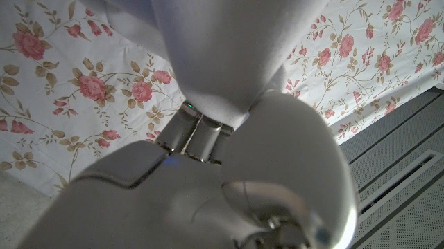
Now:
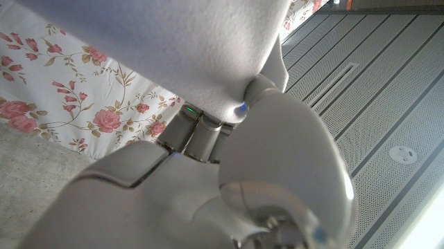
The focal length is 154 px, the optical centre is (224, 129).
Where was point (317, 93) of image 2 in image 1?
[384, 182]
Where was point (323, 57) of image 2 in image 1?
[387, 136]
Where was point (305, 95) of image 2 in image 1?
[367, 181]
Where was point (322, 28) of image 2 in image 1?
hidden
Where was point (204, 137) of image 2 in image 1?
moved
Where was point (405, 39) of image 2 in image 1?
out of view
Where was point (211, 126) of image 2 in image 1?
moved
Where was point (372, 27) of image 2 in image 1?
out of view
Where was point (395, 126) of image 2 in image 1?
out of view
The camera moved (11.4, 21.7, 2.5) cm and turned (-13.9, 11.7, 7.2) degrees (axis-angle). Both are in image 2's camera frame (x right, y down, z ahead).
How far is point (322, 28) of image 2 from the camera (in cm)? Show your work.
In image 1: hidden, so can't triangulate
Depth by eye ≈ 185.7 cm
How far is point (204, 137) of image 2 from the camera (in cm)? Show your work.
In image 1: it moved, so can't triangulate
Depth by eye ≈ 11.2 cm
